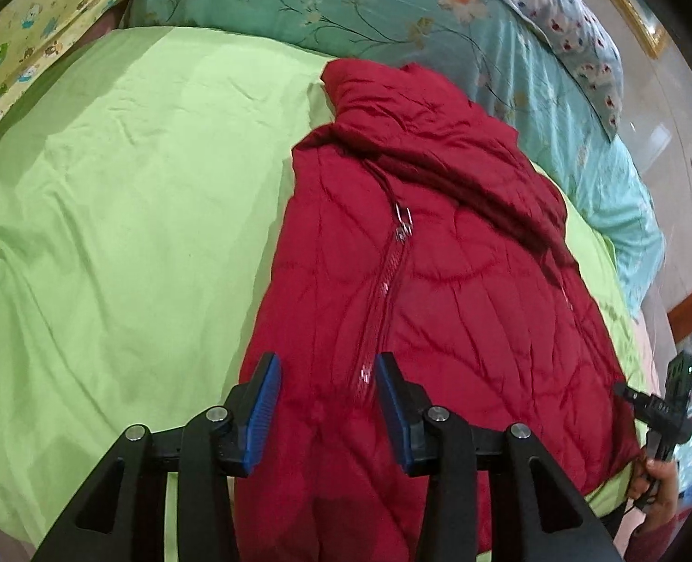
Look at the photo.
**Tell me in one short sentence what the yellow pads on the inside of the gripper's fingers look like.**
The pads on the gripper's fingers are blue, not yellow.

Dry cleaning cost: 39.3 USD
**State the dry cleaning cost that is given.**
39.3 USD

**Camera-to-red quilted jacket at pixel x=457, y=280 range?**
The camera sees the red quilted jacket at pixel x=457, y=280 at a depth of 215 mm.

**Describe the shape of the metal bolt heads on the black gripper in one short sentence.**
The bolt heads are round.

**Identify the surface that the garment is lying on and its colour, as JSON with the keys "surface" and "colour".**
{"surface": "bed sheet", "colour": "light green"}

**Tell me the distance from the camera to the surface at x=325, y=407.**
Measured from the camera, the surface at x=325, y=407 is 127 mm away.

